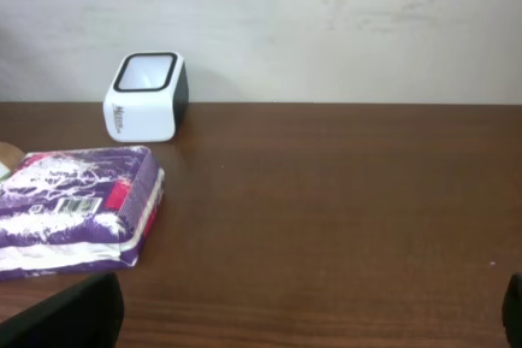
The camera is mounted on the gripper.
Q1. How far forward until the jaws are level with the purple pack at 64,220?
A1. 17.6 cm.

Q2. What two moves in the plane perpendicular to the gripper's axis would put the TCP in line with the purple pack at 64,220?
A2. Left 19.1 cm, down 10.3 cm.

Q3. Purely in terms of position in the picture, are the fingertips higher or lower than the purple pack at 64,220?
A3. Lower.

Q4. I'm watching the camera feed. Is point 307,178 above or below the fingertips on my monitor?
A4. Above.

